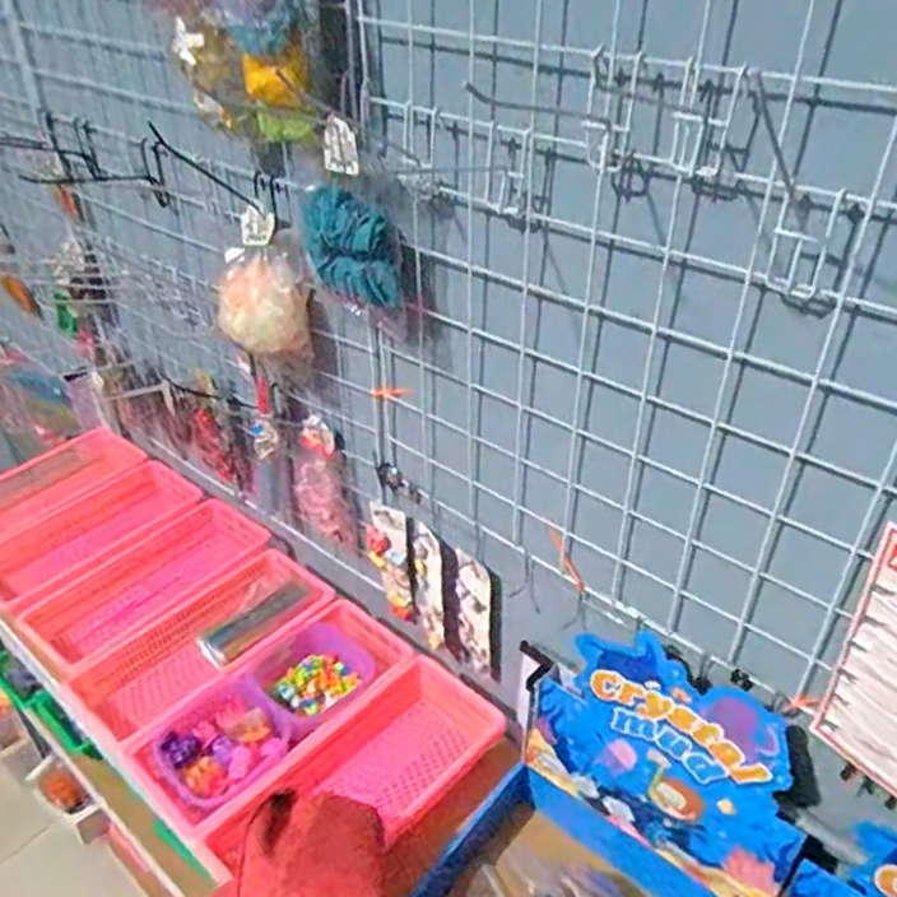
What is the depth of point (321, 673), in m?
0.882
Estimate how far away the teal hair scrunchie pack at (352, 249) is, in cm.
67.3
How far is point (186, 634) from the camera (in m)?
0.922
